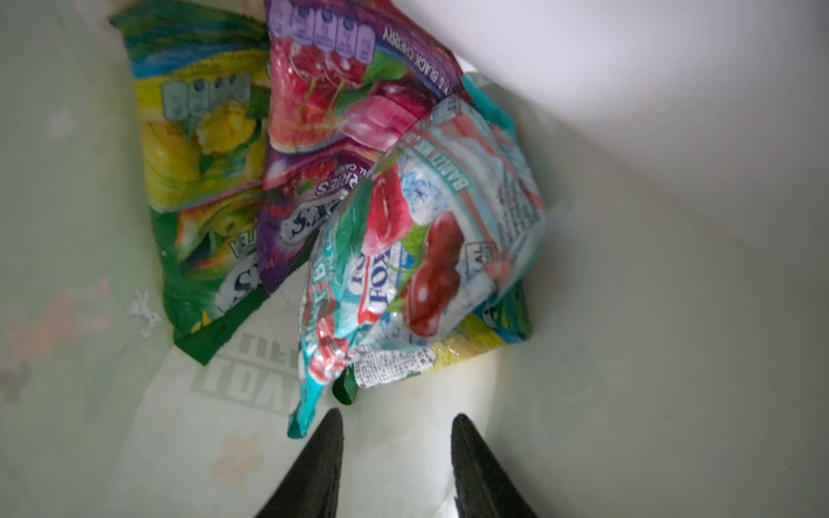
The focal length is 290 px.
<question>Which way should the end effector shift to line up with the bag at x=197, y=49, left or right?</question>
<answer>It's left for the bag at x=197, y=49.</answer>
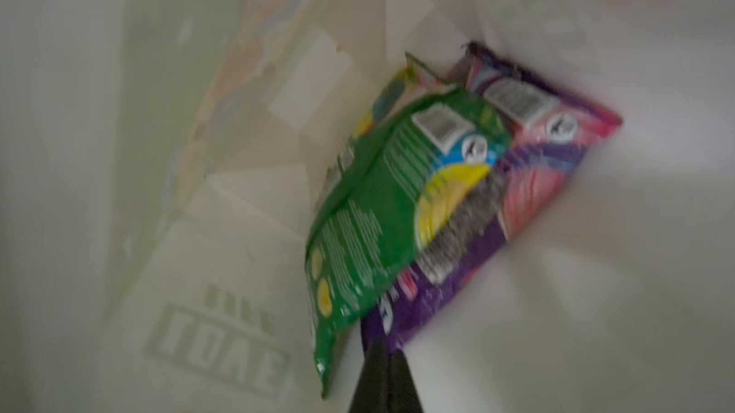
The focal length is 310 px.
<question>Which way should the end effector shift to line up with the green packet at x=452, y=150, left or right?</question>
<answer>It's right for the green packet at x=452, y=150.</answer>
